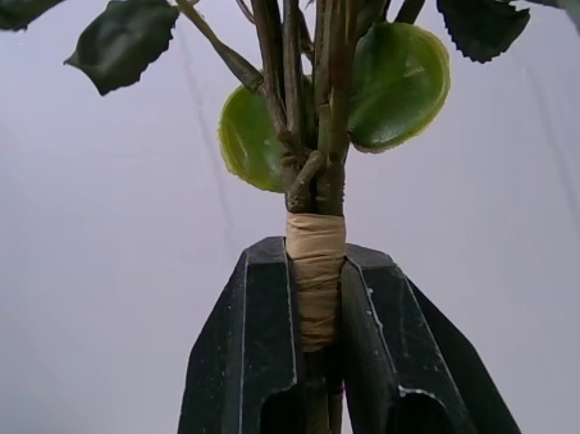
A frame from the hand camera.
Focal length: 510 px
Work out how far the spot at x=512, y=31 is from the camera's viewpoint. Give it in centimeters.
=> about 11.9 centimeters
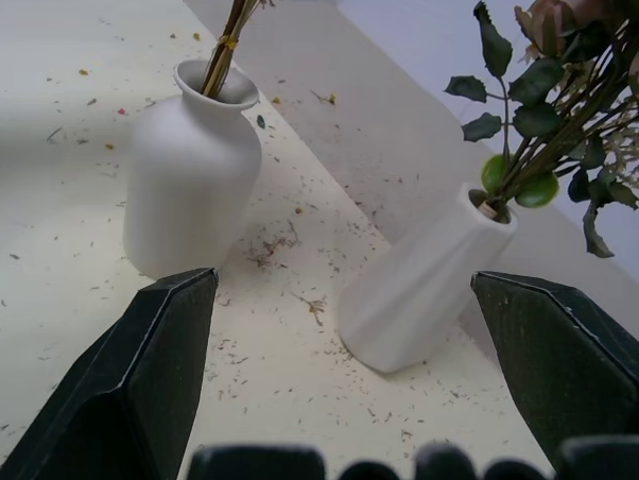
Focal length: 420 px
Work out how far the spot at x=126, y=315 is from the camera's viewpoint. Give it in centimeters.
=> about 7.1 centimeters
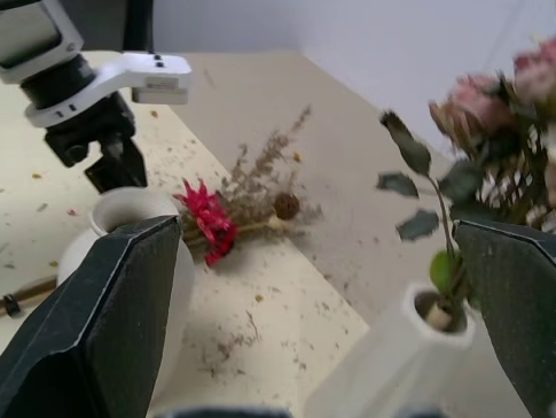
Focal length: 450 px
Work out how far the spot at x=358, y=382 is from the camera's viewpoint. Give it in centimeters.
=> about 29.0 centimeters
